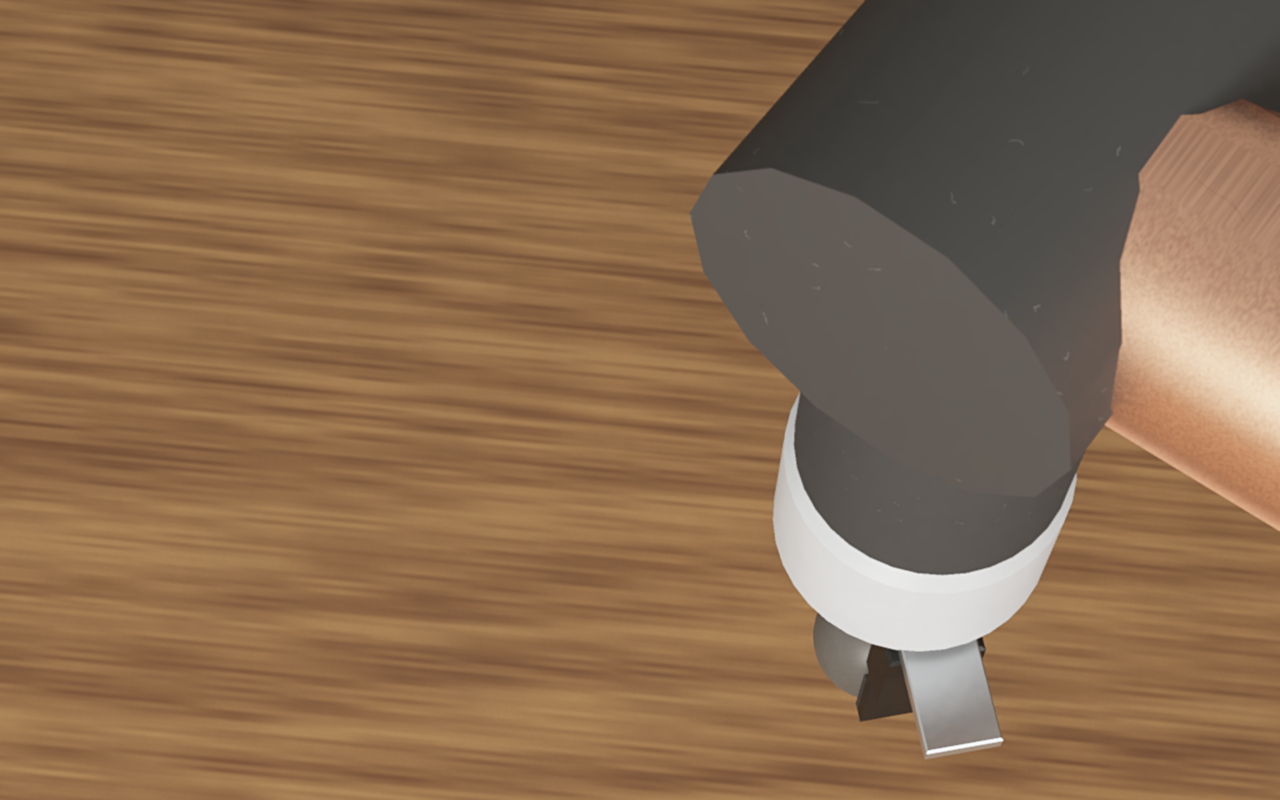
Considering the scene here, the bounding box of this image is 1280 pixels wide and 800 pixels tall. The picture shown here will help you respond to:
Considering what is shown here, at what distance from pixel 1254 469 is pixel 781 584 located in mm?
460

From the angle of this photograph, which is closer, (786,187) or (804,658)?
(786,187)

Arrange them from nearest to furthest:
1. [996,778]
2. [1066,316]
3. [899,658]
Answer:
[1066,316] < [899,658] < [996,778]

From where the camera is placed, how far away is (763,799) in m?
0.92

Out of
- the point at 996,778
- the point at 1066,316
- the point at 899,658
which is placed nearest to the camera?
the point at 1066,316

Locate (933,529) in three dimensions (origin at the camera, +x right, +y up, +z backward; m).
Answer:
(0.072, -0.032, -0.633)

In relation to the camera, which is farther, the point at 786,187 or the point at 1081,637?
the point at 1081,637

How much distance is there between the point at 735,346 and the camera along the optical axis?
3.276 ft

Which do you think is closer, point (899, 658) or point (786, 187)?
point (786, 187)

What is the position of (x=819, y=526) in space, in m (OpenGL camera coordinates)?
(0.046, -0.033, -0.671)

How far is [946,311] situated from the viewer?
0.50m

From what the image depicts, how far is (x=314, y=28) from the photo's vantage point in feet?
3.47

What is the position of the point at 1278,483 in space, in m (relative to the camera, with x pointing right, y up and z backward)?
(0.123, -0.016, -0.502)

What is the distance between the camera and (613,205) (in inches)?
40.34

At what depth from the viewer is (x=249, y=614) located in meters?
0.95

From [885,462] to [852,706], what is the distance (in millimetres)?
340

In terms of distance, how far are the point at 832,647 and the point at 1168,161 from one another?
318mm

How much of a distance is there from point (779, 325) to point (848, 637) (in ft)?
0.83

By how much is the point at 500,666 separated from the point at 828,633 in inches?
7.21

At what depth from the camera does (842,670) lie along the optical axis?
31.24 inches

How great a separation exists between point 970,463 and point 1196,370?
0.06 metres

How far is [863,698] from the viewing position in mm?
781

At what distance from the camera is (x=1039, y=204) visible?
1.618ft
